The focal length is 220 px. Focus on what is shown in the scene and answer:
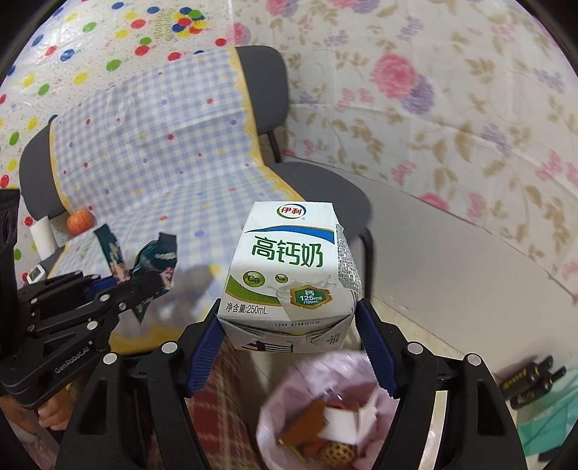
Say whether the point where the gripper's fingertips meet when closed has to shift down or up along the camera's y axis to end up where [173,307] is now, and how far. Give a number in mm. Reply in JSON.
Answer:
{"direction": "down", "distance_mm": 37}

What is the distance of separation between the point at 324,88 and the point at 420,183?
349 millimetres

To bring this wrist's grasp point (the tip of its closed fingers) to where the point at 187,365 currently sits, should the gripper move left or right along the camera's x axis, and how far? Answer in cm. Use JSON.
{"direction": "left", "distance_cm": 3.9}

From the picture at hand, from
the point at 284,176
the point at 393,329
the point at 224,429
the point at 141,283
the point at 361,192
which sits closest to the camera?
the point at 393,329

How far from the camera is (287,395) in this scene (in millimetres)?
297

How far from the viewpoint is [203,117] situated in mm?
443

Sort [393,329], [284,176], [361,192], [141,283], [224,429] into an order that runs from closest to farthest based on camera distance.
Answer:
[393,329], [141,283], [224,429], [361,192], [284,176]

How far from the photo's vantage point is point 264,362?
0.599m

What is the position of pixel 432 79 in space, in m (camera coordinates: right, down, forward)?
(0.279, -0.329, 0.278)

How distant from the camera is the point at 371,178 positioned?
532 mm

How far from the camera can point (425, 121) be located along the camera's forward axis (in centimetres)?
34.5

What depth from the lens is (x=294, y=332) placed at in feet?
0.327

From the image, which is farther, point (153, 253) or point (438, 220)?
point (438, 220)

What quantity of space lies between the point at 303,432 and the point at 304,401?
72 millimetres

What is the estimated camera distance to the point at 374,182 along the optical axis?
534 millimetres

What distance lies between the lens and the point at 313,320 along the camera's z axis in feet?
0.318

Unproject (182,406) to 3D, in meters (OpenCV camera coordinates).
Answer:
(-0.032, 0.047, 0.047)

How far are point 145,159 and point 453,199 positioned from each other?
0.725 meters

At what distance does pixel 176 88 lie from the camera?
38.9 centimetres

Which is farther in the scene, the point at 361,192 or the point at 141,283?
the point at 361,192

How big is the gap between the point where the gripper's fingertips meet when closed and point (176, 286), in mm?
178

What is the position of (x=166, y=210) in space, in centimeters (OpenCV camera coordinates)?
(-23.8, -6.9, 37.5)

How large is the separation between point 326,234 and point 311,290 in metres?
0.049

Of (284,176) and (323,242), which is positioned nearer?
(323,242)

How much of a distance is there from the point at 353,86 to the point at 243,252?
51.7 cm

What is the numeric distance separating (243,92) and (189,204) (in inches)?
12.39

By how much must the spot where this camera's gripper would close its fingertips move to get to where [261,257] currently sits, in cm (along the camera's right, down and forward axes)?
(-1.9, -3.0, 0.1)
